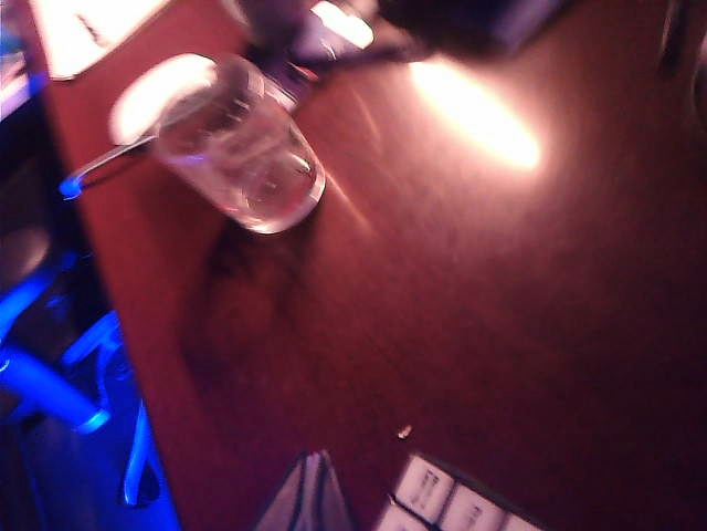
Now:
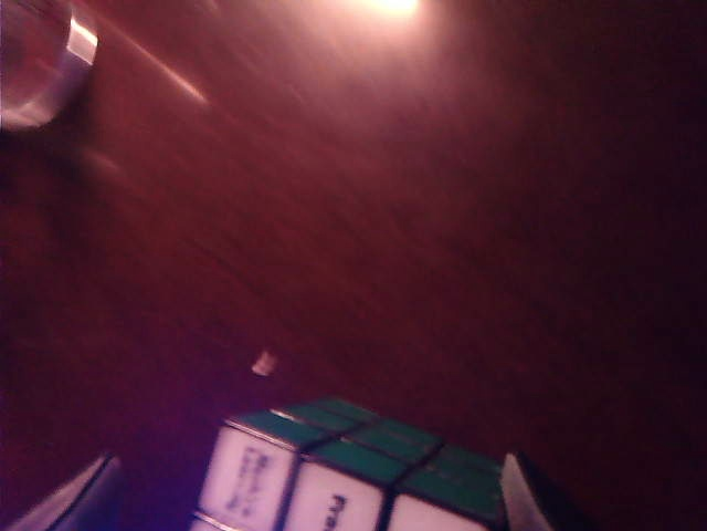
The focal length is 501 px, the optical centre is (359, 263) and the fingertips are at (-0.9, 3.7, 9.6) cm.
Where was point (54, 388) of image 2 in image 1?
[257, 415]
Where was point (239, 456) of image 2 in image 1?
[422, 474]
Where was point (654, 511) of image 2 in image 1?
out of view
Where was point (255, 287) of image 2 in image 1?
[406, 377]
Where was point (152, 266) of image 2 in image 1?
[338, 347]
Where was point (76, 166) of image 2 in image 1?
[295, 267]
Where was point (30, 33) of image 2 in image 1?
[292, 182]
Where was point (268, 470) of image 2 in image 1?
[438, 485]
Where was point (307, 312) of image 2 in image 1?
[439, 402]
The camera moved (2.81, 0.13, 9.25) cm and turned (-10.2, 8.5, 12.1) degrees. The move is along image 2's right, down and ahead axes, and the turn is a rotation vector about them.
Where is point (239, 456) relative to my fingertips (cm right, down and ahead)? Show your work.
In image 1: (422, 474)
Lens distortion: small
Without the rotation = (422, 474) rotated by (10.2, -8.5, -12.1) degrees = (377, 365)
Disparity in x = 377 - 239 = 138 px
Pixels from centre = 377 - 359 = 18 px
Depth = (focal length * move right - pixels from centre * move ahead) / disparity = (501 * 2.81 - 18 * 9.25) / 138 = (1407.81 - 166.5) / 138 = 1241.31 / 138 = 9.0 cm
Right of the camera = (x - centre x) * depth / focal length = (239 - 359) * 9.0 / 501 = -2.2 cm
Down from the camera = (y - centre y) * depth / focal length = (456 - 263) * 9.0 / 501 = 3.5 cm
From the fingertips = (right, down, depth) - fingertips = (-2.2, 3.5, 9.0) - (-0.9, 3.7, 9.6) = (-1.3, -0.2, -0.6) cm
Between the fingers? yes
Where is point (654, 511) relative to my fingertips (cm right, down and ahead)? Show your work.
In image 1: out of view, so can't triangulate
Estimated depth: about 12.4 cm
Right of the camera = (x - centre x) * depth / focal length = (654 - 359) * 12.4 / 501 = 7.3 cm
Down from the camera = (y - centre y) * depth / focal length = (511 - 263) * 12.4 / 501 = 6.1 cm
From the fingertips = (right, down, depth) - fingertips = (7.3, 6.1, 12.4) - (-0.9, 3.7, 9.6) = (8.2, 2.4, 2.8) cm
Between the fingers? no
